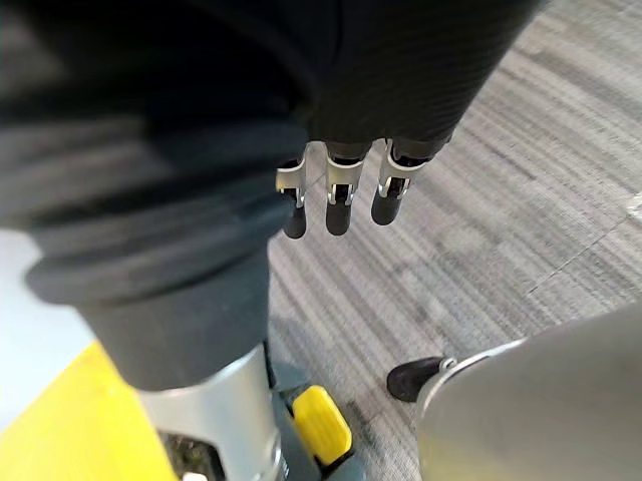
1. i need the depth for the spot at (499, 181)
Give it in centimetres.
Around 56.4 centimetres
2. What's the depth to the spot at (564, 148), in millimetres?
Around 539 millimetres
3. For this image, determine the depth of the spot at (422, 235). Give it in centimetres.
Around 58.7 centimetres
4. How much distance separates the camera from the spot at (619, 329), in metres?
Around 0.063 metres
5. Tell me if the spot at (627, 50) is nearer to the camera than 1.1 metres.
Yes
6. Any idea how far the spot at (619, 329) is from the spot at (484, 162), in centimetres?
Around 61.4 centimetres
